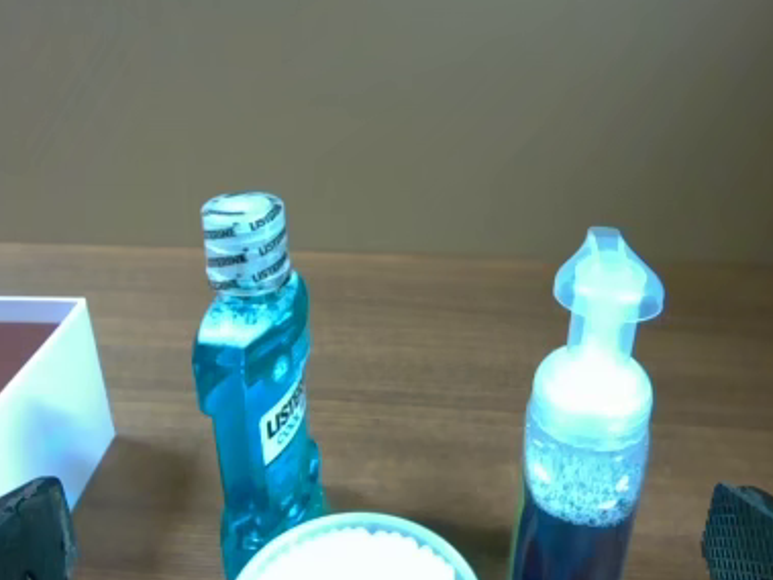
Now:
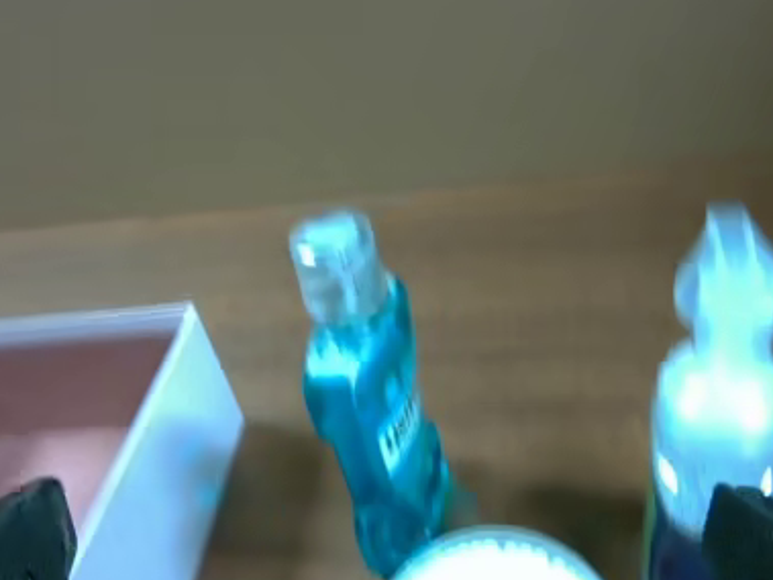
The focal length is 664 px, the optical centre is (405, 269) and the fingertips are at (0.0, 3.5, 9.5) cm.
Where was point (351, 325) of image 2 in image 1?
[249, 293]
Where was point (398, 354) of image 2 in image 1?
[292, 339]
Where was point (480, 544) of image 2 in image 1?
[348, 530]
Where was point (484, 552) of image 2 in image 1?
[351, 535]
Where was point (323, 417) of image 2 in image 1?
[208, 387]
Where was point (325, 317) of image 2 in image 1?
[223, 282]
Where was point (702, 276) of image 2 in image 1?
[578, 270]
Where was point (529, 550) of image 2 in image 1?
[398, 537]
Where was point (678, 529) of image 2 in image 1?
[546, 516]
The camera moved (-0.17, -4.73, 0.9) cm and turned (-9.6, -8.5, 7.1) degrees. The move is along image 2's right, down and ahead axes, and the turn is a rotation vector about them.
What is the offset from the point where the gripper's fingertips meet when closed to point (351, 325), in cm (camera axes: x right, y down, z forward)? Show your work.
In image 1: (249, 293)
Lens distortion: small
Corrected for the turn = (249, 293) rotated by (9.6, 8.5, -7.1) degrees = (347, 195)
Shift in y = 195 - 325 = -130 px
Pixels from centre = 195 - 269 = -74 px
Depth = (focal length · move down - pixels from centre · move ahead) / shift = (664 · (-4.73) - (-74) · 0.9) / (-130) = (-3140.72 - (-66.6)) / (-130) = -3074.12 / (-130) = 23.6 cm
Right of the camera = (x - centre x) · depth / focal length = (351 - 405) · 23.6 / 664 = -1.9 cm
Down from the camera = (y - centre y) · depth / focal length = (325 - 269) · 23.6 / 664 = 2.0 cm
Offset = (right, down, depth) - fingertips = (-1.9, 2.0, 23.6) - (0.0, 3.5, 9.5) = (-1.9, -1.5, 14.1) cm
Between the fingers? no
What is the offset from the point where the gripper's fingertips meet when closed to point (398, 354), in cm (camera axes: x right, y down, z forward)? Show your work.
In image 1: (292, 339)
Lens distortion: small
Corrected for the turn = (292, 339) rotated by (9.6, 8.5, -7.1) degrees = (394, 234)
Shift in y = 234 - 354 = -120 px
Pixels from centre = 234 - 269 = -35 px
Depth = (focal length · move down - pixels from centre · move ahead) / shift = (664 · (-4.73) - (-35) · 0.9) / (-120) = (-3140.72 - (-31.5)) / (-120) = -3109.22 / (-120) = 25.9 cm
Right of the camera = (x - centre x) · depth / focal length = (398 - 405) · 25.9 / 664 = -0.3 cm
Down from the camera = (y - centre y) · depth / focal length = (354 - 269) · 25.9 / 664 = 3.3 cm
Offset = (right, down, depth) - fingertips = (-0.3, 3.3, 25.9) - (0.0, 3.5, 9.5) = (-0.3, -0.2, 16.4) cm
Between the fingers? no
